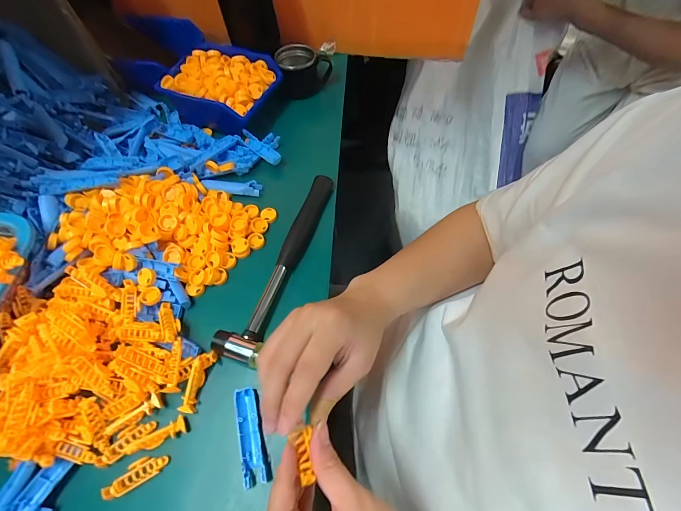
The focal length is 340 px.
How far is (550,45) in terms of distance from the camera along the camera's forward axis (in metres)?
0.711

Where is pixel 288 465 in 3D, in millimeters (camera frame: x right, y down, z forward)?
(-35, 141, 227)

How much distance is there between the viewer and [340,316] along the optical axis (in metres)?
0.253

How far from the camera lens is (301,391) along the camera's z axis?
9.27 inches

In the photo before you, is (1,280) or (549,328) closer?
(549,328)

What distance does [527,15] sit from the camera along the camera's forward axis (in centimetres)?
65.8

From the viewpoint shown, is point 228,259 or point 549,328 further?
point 228,259

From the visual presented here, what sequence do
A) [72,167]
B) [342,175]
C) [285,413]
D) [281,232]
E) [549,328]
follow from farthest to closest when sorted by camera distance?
[342,175] → [281,232] → [72,167] → [285,413] → [549,328]

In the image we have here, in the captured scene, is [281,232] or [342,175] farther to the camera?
[342,175]

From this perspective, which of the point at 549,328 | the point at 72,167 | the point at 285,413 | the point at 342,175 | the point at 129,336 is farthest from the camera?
the point at 342,175

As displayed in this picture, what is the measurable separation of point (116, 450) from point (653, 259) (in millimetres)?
420

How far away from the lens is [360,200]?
127.6 centimetres

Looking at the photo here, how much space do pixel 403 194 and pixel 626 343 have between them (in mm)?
688

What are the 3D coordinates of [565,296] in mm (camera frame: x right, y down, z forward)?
(147, 27, 221)

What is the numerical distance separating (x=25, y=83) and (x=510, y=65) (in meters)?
0.853

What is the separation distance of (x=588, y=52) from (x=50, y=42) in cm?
104.9

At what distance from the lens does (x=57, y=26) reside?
17.05 inches

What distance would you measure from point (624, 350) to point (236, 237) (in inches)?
13.88

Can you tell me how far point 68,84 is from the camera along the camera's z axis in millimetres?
475

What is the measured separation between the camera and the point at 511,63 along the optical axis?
0.718 metres

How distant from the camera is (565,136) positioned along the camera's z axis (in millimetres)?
814

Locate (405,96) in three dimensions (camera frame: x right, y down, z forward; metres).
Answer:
(0.148, -0.360, 0.764)

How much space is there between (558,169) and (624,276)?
134 millimetres
